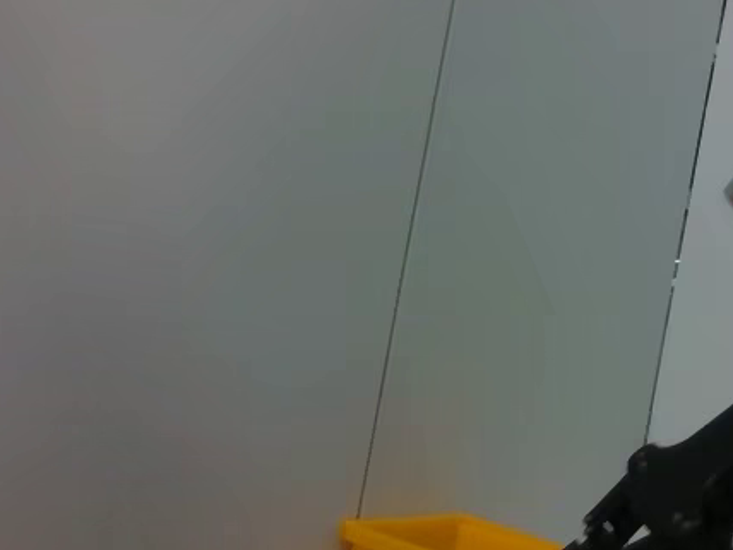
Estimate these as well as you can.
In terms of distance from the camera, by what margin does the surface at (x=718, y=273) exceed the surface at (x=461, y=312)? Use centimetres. Around 23.6 cm.
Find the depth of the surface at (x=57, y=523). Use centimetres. Around 51.8 cm.
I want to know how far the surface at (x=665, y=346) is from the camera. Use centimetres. Around 100.1 cm.
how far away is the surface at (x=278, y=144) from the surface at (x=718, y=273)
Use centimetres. Around 55.0 cm.
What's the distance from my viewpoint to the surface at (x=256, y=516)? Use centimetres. Around 61.8 cm.
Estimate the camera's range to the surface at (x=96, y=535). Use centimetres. Around 53.5 cm.
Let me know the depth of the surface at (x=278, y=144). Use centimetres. Around 59.4 cm.
